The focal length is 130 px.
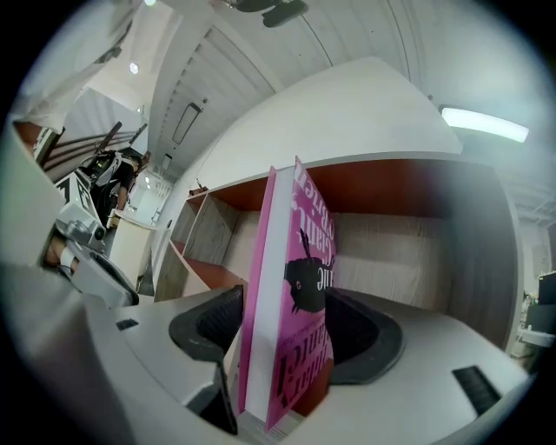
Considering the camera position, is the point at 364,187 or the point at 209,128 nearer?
the point at 364,187

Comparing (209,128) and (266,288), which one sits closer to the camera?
(266,288)

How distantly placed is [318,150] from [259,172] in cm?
24.5

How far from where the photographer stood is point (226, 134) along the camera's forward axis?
150.4cm

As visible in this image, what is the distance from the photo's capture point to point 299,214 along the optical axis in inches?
4.25

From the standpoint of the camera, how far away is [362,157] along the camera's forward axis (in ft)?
0.41

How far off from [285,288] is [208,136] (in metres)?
2.95

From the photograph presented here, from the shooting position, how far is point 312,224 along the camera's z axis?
0.13m

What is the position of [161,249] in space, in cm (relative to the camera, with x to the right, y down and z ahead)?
(-140.2, 29.8, 121.2)

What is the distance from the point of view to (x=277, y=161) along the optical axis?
1.519ft

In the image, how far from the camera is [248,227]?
1.309 feet

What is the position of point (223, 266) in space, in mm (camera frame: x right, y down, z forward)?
(-186, 140, 398)

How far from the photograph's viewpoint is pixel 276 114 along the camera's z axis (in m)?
0.73

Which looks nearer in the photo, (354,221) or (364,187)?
(364,187)

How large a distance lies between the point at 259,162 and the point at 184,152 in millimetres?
3410

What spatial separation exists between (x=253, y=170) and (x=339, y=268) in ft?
1.64

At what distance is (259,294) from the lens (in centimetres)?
8.1
